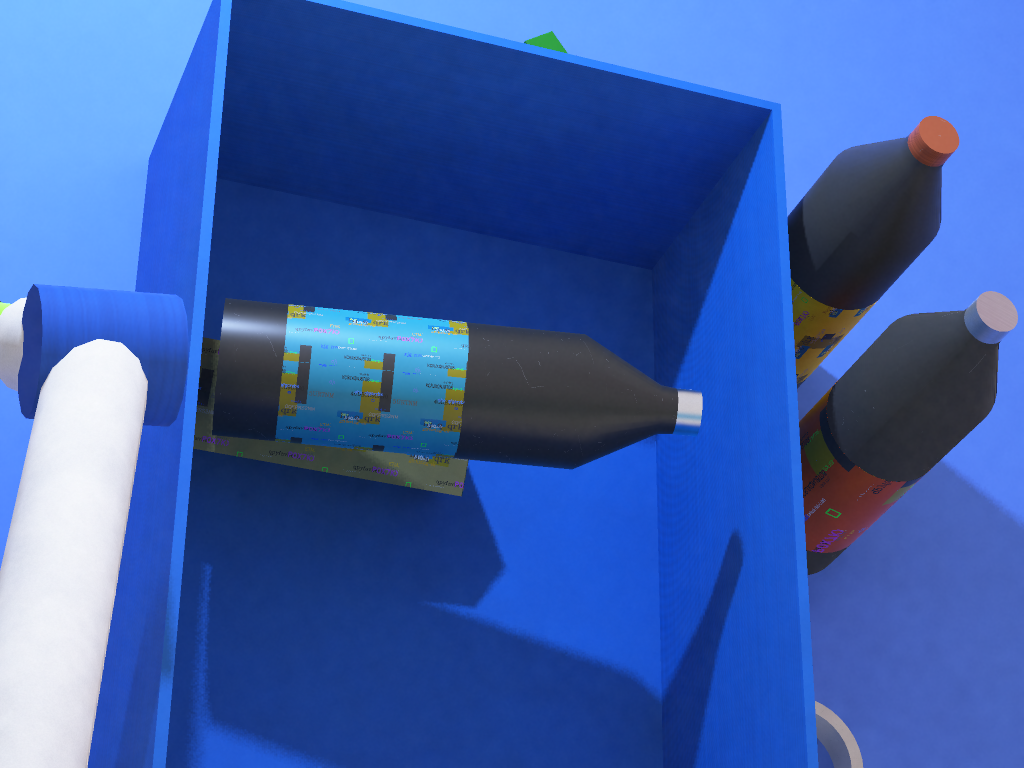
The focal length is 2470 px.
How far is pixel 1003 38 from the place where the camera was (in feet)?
7.108

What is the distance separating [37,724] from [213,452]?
60.8 centimetres

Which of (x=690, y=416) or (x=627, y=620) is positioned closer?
(x=690, y=416)

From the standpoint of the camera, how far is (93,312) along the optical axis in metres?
1.344

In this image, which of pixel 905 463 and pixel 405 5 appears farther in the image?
pixel 405 5

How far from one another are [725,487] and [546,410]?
18.1 centimetres

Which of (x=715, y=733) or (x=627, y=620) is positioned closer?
(x=715, y=733)

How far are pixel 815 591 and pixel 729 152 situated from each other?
32.7 centimetres

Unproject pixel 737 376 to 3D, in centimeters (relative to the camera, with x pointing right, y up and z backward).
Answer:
(15.4, 0.5, -169.5)

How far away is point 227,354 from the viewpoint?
1.537 meters

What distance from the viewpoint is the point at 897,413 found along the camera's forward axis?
5.337 feet

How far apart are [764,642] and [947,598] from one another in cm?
32.5

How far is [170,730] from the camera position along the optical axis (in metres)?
1.582

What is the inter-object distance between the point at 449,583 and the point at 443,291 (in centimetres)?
23.7

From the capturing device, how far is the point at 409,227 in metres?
1.840

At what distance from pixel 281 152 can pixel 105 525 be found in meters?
0.601

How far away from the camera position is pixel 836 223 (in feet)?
5.527

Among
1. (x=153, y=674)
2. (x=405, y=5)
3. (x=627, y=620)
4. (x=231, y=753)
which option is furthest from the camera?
(x=405, y=5)

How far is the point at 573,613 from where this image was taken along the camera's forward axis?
5.667 ft

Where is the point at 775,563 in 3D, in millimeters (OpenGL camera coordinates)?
(168, -114, -1576)

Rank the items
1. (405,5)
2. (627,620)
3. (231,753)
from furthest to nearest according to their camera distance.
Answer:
1. (405,5)
2. (627,620)
3. (231,753)

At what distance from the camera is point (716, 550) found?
167.3cm

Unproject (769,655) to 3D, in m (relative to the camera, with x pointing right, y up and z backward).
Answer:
(0.162, -0.171, -1.559)
